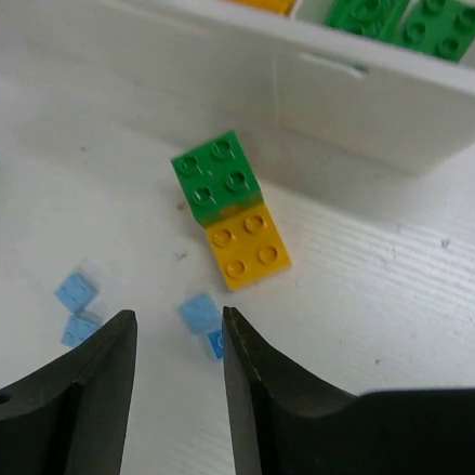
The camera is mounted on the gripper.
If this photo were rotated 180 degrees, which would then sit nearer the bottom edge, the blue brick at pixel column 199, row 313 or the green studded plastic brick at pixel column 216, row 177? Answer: the green studded plastic brick
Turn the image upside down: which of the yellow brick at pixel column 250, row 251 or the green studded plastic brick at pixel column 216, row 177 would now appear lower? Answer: the green studded plastic brick
